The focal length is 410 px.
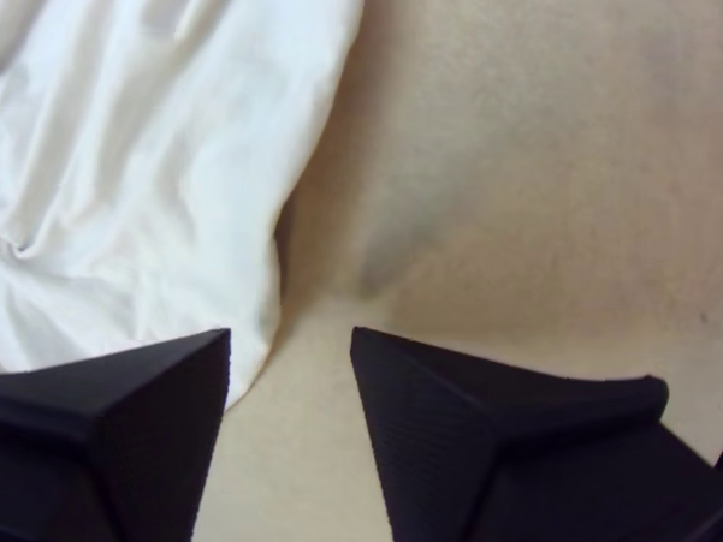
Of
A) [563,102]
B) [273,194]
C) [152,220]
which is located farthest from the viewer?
[152,220]

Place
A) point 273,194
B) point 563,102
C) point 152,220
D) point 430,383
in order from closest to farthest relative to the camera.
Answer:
point 430,383 → point 563,102 → point 273,194 → point 152,220

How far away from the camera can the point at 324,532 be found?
15.5cm

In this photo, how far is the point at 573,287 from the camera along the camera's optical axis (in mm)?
104

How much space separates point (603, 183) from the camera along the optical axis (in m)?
0.09

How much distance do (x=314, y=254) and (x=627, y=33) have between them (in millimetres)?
112

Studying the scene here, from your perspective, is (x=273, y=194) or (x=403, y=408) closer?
(x=403, y=408)

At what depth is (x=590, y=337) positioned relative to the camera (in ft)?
0.35

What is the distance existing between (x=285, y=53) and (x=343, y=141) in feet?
0.10

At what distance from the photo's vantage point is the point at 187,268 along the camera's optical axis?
0.13m

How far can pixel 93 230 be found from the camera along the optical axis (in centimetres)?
14.2

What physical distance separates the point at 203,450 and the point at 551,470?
7.3cm

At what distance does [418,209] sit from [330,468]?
0.327ft

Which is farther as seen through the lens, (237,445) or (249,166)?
(237,445)

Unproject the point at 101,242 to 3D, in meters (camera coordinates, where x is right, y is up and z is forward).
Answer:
(-0.104, 0.010, 0.143)

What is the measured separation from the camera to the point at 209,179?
0.402ft

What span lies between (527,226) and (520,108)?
30 millimetres

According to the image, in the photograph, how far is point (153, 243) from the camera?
136mm

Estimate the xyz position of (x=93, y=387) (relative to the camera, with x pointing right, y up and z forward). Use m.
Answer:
(-0.037, -0.018, 0.049)

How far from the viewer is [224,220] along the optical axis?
4.86 inches

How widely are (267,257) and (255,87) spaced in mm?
51

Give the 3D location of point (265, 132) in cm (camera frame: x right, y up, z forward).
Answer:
(-2.7, 3.9, 11.0)

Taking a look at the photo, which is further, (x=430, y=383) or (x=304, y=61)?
(x=304, y=61)
